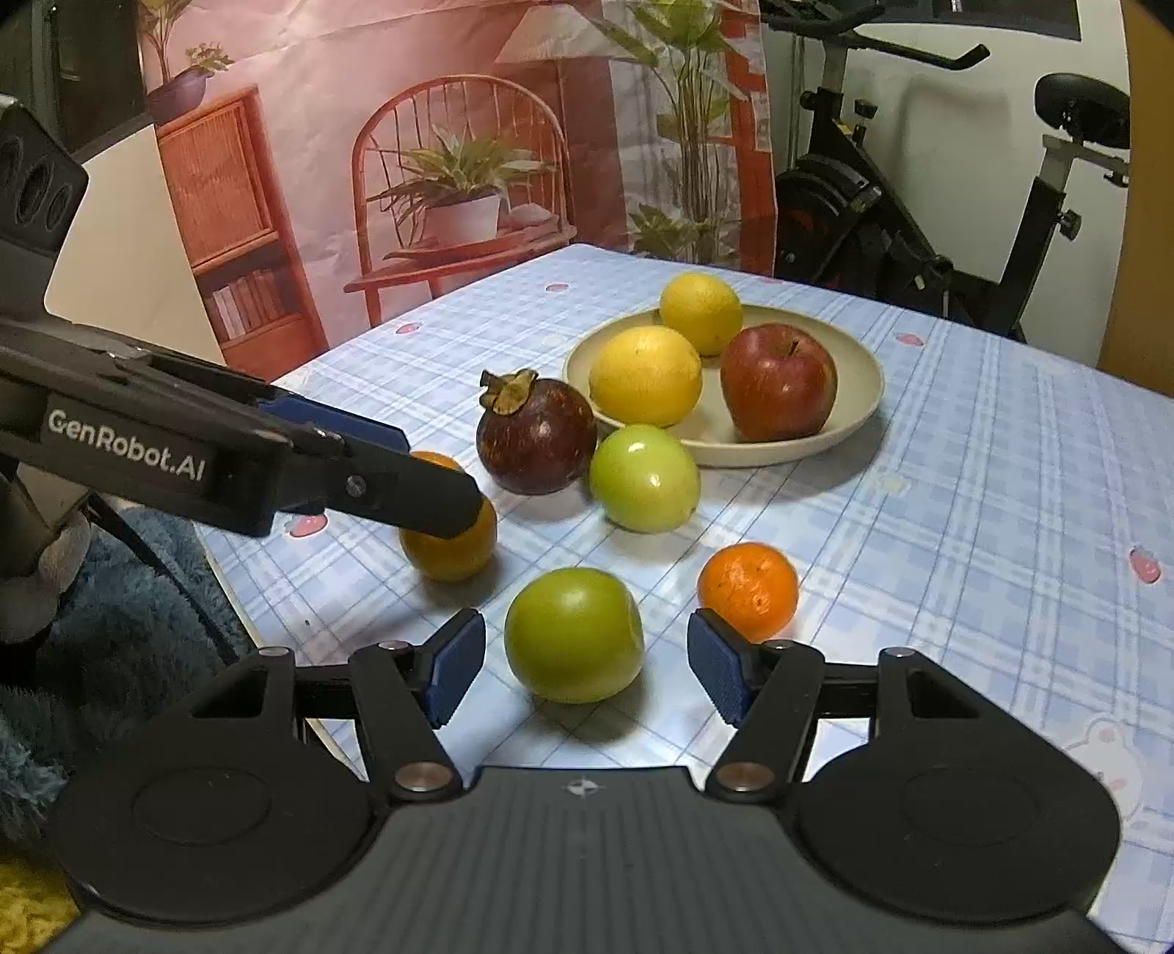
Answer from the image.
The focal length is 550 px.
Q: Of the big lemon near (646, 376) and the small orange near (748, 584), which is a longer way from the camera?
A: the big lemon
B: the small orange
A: A: the big lemon
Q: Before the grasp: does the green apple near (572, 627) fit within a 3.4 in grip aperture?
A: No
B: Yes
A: B: Yes
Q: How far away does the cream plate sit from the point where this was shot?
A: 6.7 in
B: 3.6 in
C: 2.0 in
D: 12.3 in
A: D: 12.3 in
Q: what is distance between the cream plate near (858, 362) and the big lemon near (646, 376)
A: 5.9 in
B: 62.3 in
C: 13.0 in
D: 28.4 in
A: A: 5.9 in
